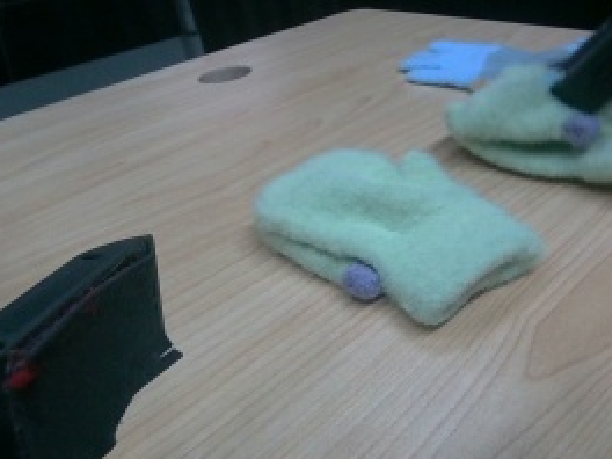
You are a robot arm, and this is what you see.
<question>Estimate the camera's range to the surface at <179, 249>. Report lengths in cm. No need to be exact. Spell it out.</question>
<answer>twenty-four centimetres</answer>
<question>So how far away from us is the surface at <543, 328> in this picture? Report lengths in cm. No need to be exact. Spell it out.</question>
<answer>sixteen centimetres</answer>
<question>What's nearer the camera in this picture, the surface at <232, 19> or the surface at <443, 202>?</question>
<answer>the surface at <443, 202></answer>
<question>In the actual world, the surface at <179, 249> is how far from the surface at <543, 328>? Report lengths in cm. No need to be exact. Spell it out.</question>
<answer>sixteen centimetres</answer>
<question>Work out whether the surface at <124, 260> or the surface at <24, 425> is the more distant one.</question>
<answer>the surface at <124, 260></answer>
